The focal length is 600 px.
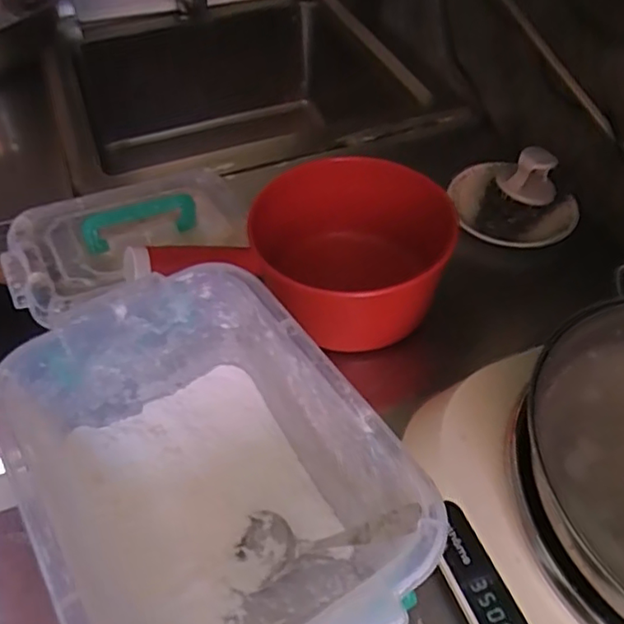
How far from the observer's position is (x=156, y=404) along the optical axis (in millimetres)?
495

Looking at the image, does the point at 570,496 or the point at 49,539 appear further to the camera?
the point at 49,539

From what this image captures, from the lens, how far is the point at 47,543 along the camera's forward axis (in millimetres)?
470

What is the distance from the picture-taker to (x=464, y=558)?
411 millimetres

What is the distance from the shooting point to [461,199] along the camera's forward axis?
0.692m

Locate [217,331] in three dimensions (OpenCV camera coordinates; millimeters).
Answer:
(-74, 15, 473)

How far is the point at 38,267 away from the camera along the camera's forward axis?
602 mm

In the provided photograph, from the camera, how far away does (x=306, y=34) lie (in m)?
1.174

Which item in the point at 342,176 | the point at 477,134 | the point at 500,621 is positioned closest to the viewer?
the point at 500,621

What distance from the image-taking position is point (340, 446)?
37.0 centimetres

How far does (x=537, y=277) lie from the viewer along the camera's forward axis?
681mm

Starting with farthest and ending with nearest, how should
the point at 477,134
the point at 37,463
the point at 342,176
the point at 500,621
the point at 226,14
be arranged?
1. the point at 226,14
2. the point at 477,134
3. the point at 342,176
4. the point at 37,463
5. the point at 500,621

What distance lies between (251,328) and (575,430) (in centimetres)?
24.3

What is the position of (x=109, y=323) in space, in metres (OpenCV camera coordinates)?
(-0.140, 0.008, 0.412)

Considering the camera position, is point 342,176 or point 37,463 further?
point 342,176

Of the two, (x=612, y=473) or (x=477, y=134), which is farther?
(x=477, y=134)

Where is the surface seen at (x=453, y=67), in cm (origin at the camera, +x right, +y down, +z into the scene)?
(21.1, -36.6, 89.6)

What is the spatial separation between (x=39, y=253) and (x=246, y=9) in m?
0.893

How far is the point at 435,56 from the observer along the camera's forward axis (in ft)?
2.999

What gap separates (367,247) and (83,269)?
31.4 cm

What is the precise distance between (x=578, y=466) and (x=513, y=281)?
12.55 inches

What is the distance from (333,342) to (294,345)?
0.498ft

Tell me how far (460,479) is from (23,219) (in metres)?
0.519
